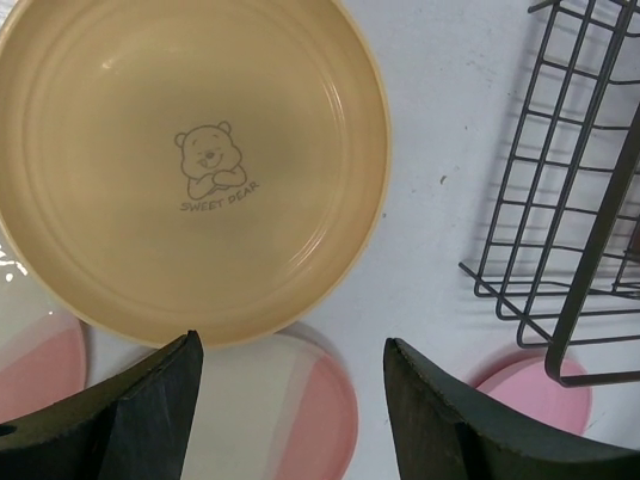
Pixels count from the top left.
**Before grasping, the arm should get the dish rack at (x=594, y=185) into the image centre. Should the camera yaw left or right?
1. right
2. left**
1.

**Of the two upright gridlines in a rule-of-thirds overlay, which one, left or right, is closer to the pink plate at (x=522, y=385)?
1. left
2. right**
2.

